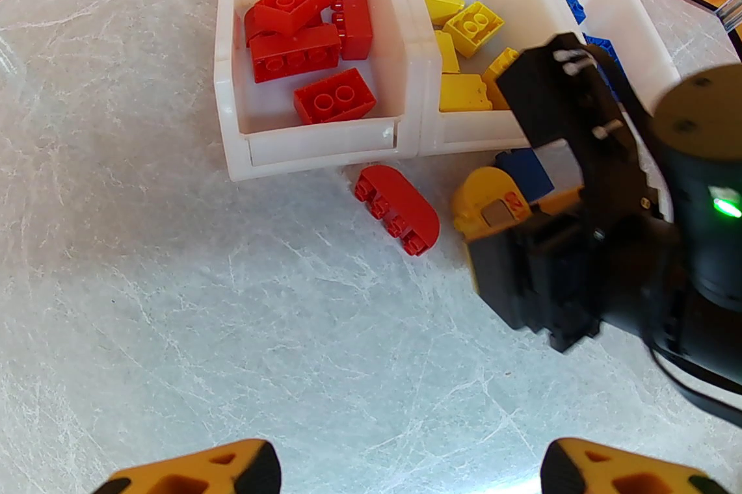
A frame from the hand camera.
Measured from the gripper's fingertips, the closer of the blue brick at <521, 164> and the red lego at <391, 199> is the red lego.
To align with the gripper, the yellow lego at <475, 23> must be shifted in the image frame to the left.
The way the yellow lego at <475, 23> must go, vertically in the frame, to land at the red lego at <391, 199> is down.
